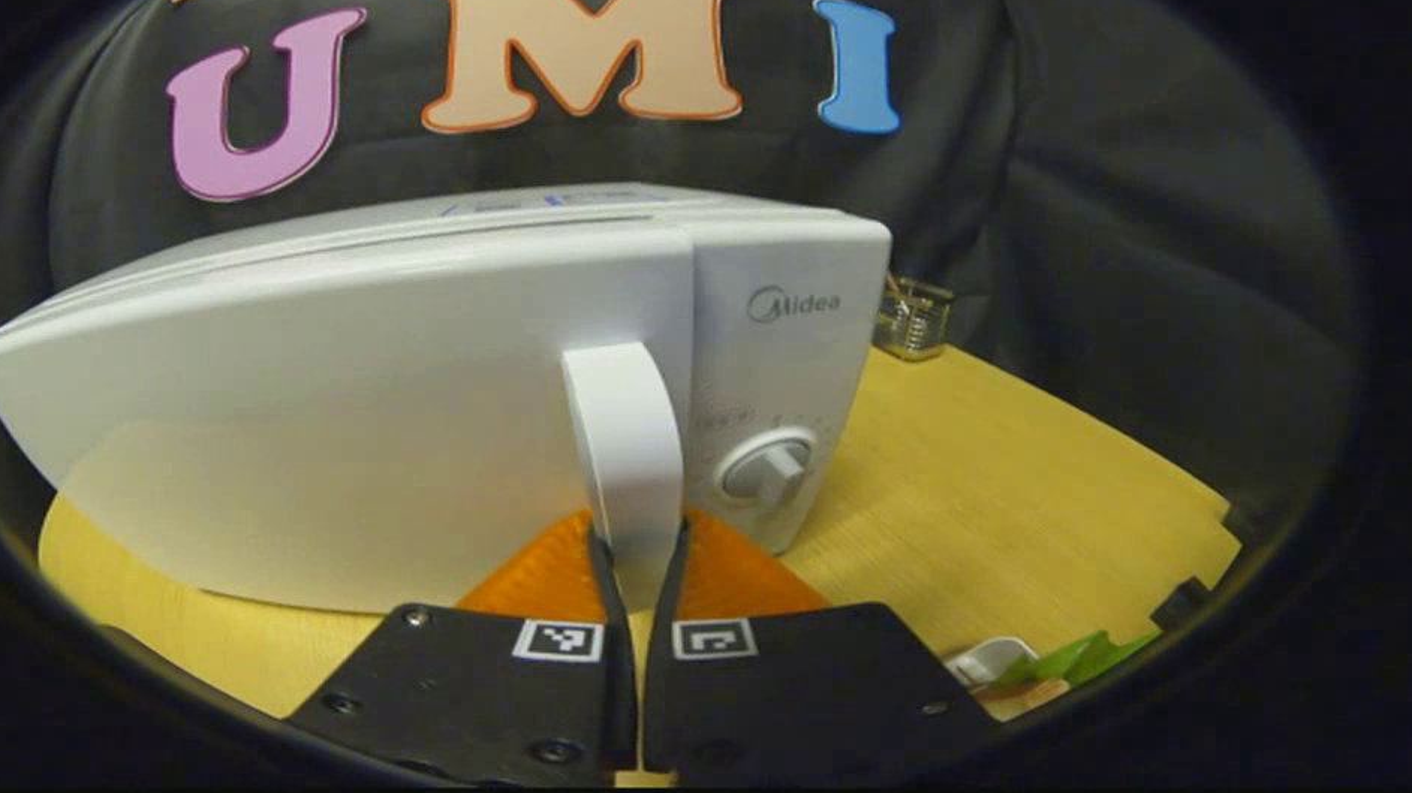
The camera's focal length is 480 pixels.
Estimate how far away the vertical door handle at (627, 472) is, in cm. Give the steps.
Real size ≈ 2.3 cm
Edge pixels: (588, 480), (682, 463)
Size in pixels = √((682 - 588)² + (480 - 463)²) = 96 px
Distance = focal length · real size / size in pixels = 480 · 2.3 / 96 = 11.5 cm
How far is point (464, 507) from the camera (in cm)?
13.7
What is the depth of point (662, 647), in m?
0.070
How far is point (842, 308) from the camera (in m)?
0.149
